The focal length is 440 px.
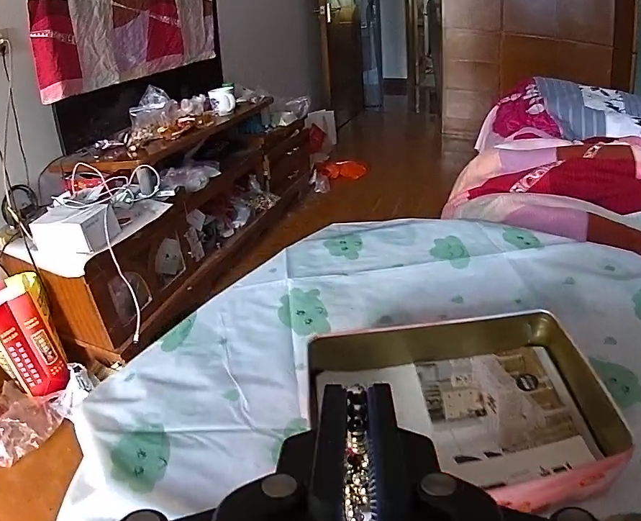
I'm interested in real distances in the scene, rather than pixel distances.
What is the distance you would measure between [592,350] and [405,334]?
17.9 cm

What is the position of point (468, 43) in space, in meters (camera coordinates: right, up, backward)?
(0.999, 1.522, -2.693)

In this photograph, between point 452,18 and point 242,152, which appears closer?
point 242,152

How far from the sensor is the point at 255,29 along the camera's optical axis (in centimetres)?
221.3

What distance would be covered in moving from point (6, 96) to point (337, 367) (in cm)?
135.7

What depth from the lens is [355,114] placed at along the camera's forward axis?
3.738 m

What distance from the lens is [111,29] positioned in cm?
122.4

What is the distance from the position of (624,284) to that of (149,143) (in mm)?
1309

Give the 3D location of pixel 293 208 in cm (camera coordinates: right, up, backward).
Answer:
(-13.2, 24.9, -211.2)

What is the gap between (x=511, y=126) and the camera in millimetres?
1281

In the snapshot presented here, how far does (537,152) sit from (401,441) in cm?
101.3

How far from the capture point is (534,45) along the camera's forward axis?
8.174 ft

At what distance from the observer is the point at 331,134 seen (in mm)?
2912

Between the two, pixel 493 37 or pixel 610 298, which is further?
pixel 493 37

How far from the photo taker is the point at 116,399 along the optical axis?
1.082ft

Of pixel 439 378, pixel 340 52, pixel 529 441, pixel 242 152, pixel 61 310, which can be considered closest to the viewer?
pixel 529 441

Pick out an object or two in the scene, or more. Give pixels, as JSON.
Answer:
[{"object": "bead bracelet", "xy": [356, 460]}]

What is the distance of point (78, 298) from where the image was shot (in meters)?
1.070
